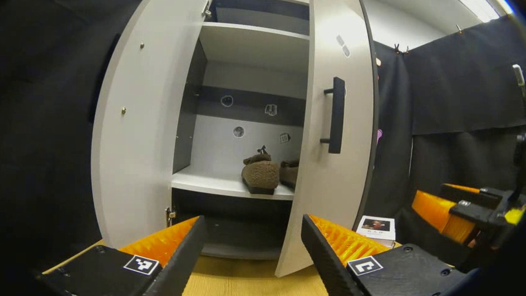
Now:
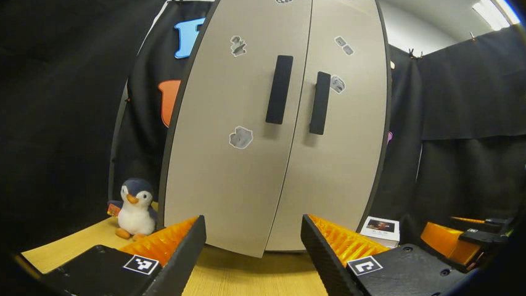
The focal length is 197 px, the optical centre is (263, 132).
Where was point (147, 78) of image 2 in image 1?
hidden
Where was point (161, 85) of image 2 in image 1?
hidden
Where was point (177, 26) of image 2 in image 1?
hidden
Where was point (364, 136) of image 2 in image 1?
[354, 141]
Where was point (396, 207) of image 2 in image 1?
[391, 204]
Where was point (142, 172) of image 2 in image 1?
hidden
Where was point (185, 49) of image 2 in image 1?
hidden
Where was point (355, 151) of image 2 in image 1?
[345, 157]
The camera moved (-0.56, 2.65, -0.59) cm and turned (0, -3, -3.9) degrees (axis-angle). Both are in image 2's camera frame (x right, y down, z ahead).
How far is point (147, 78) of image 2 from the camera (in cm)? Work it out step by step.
Same point in image 1: hidden, so can't triangulate
Depth ≈ 84.9 cm
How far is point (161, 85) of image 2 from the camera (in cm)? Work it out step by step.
Same point in image 1: hidden, so can't triangulate
Depth ≈ 85.6 cm
